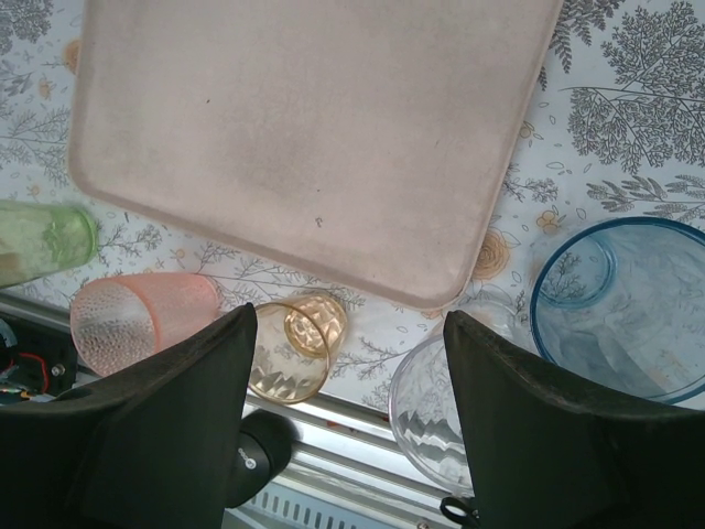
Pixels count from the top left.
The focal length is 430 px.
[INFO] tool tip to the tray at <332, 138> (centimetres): 22.7
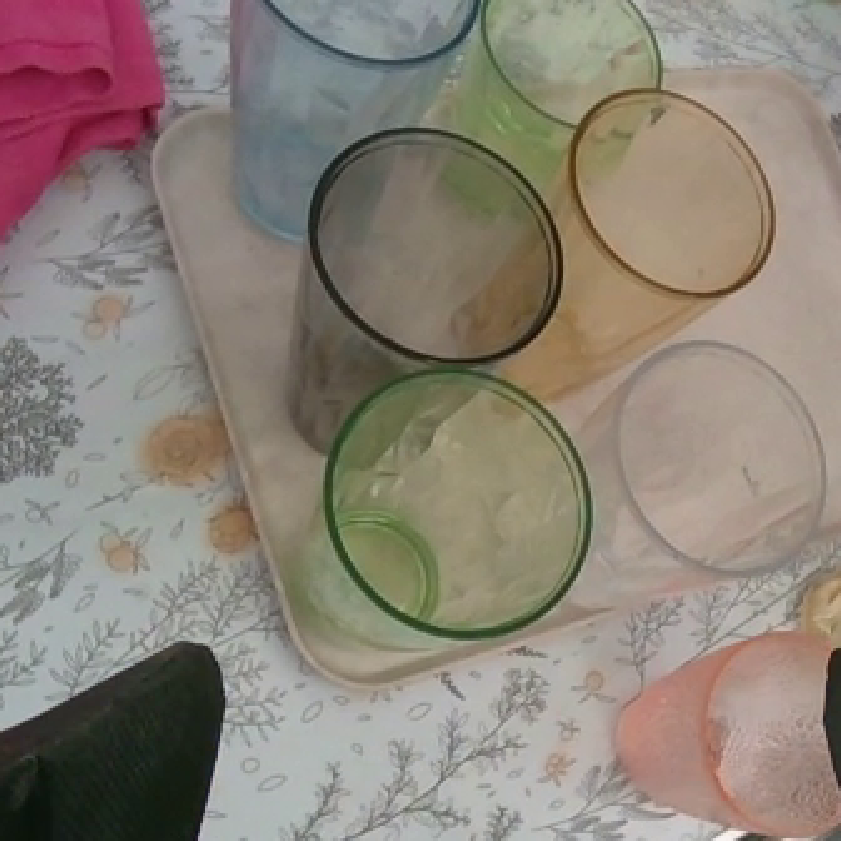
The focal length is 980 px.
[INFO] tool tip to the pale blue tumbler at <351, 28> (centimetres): 28.9
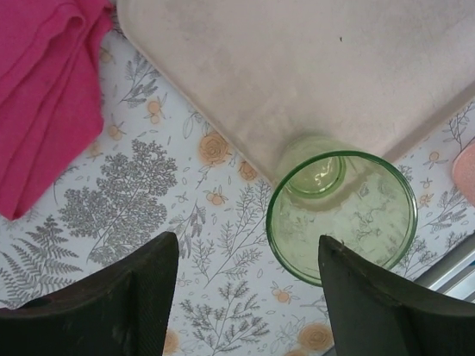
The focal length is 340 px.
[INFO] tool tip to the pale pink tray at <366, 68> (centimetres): 21.8
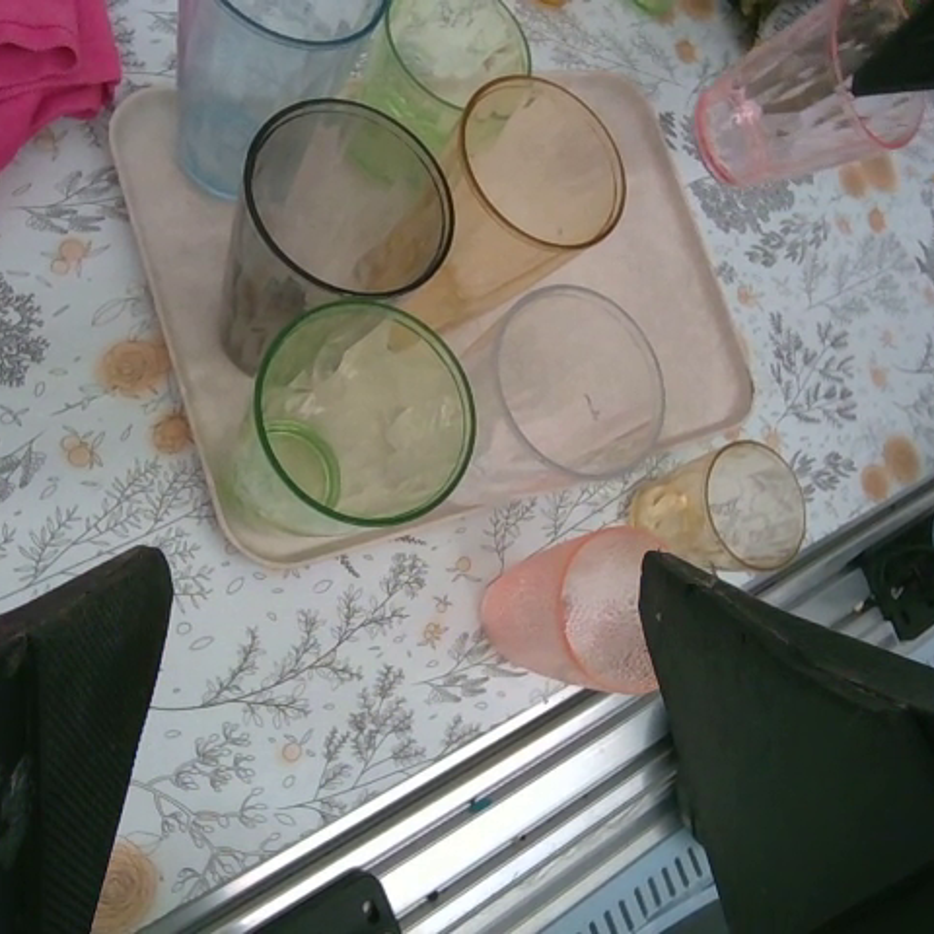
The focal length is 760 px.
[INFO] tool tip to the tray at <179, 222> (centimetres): 32.0
